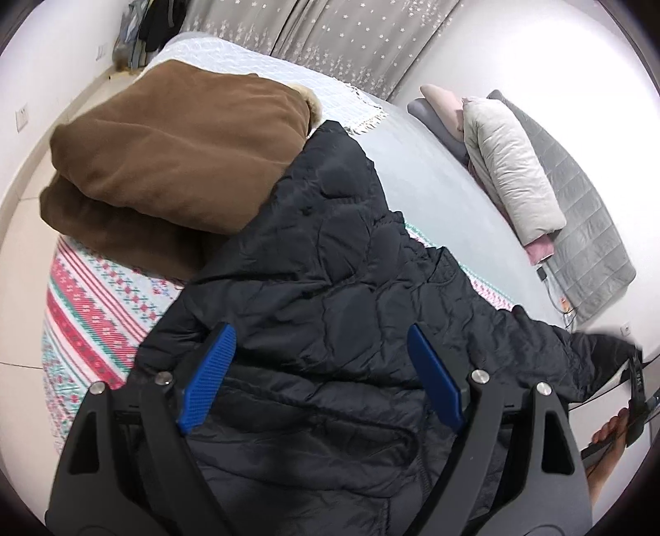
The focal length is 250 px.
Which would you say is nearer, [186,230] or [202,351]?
[202,351]

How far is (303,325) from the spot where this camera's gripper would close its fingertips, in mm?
51

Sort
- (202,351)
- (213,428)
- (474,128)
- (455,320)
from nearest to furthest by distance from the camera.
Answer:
1. (202,351)
2. (213,428)
3. (455,320)
4. (474,128)

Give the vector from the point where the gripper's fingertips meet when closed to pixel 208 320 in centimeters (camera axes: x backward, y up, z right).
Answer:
(-1.3, 0.0, -7.0)

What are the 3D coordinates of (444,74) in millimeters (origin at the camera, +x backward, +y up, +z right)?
(-2046, 2156, 1391)

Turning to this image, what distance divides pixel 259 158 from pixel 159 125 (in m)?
0.12

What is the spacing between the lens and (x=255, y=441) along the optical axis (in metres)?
0.14

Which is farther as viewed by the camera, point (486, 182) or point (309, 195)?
point (486, 182)

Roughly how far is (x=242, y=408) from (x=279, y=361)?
43 mm

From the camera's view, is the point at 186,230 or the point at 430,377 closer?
the point at 430,377

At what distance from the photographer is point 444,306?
0.974 feet

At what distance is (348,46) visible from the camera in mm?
1894

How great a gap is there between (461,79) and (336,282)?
3029mm

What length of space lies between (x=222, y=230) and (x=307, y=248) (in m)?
0.07

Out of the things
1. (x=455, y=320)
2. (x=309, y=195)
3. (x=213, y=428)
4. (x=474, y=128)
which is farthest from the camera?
(x=474, y=128)

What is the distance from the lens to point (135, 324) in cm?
16.1

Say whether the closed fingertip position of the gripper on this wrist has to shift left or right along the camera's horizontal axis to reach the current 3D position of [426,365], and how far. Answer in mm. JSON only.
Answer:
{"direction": "right", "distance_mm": 42}

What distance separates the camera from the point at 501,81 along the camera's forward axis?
1.53 meters

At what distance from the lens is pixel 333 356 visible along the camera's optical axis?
0.19 m

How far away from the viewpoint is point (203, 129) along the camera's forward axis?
0.712 feet

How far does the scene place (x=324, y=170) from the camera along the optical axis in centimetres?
19.1

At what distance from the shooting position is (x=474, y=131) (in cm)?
124.9

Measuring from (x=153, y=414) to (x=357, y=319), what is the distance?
0.18m

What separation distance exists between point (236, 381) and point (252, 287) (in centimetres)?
6.1

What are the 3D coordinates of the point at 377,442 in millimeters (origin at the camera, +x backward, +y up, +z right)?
(-160, -139, 43)

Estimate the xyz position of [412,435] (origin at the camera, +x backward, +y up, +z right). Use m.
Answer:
(-0.164, -0.140, 0.074)

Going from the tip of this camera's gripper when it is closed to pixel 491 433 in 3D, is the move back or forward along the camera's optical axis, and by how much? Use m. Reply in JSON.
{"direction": "back", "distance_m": 0.085}
